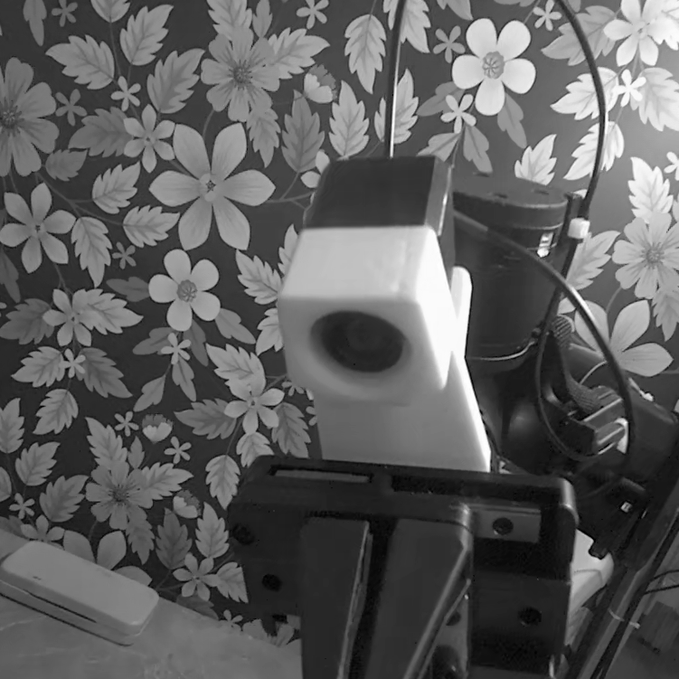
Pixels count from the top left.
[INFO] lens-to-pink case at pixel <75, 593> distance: 652 mm
